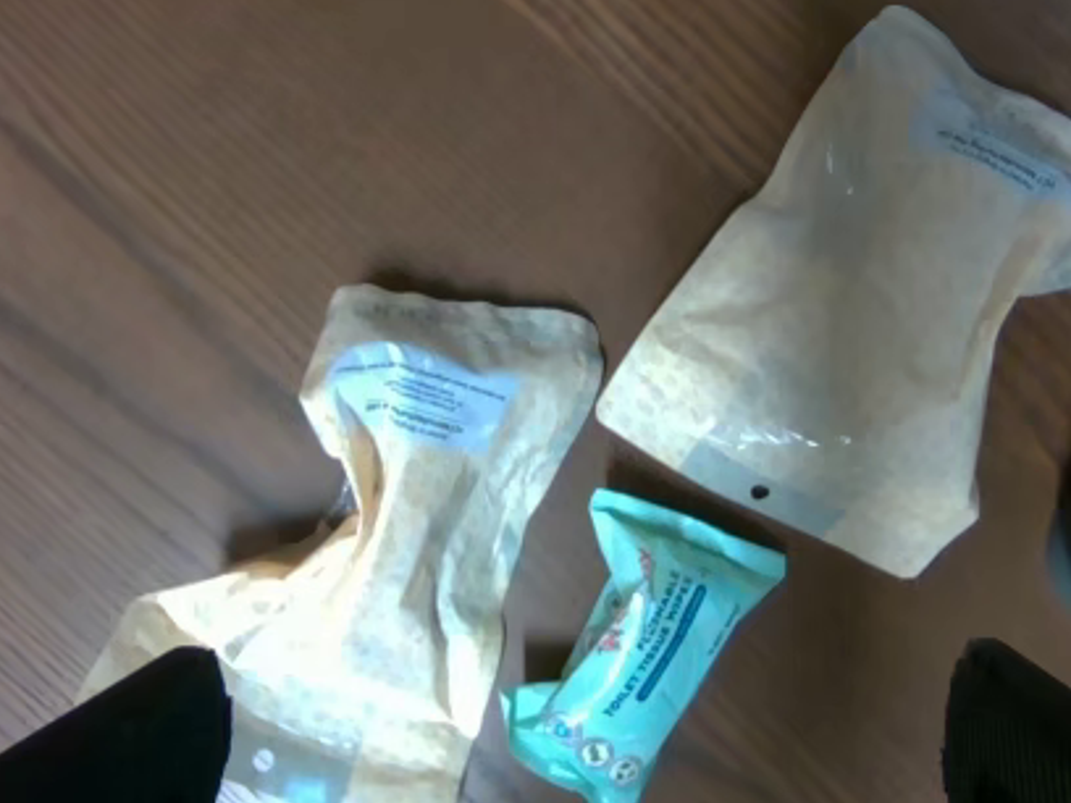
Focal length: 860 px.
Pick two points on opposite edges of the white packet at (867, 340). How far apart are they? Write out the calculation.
Real size ≈ 20.7 cm
Edges: (754, 505), (1032, 101)
Size in the image = √((1032 - 754)² + (505 - 101)²) = 490 px
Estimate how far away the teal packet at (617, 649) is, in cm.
34.3
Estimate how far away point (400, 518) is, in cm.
31.5
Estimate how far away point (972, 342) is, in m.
0.32
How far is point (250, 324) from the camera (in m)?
0.37
